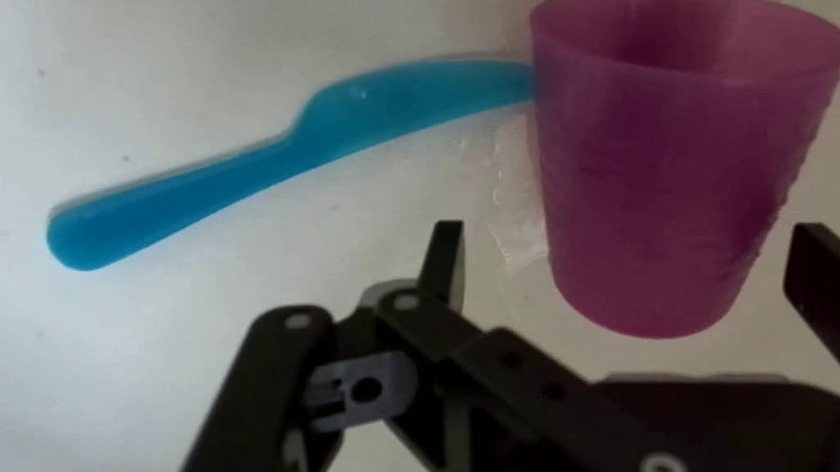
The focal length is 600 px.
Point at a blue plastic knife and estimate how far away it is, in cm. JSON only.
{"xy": [292, 152], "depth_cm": 19.7}
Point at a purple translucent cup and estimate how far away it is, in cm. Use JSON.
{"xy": [660, 178], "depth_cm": 13.7}
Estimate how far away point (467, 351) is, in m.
0.093
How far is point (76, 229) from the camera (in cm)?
20.2
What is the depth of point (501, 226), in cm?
21.5
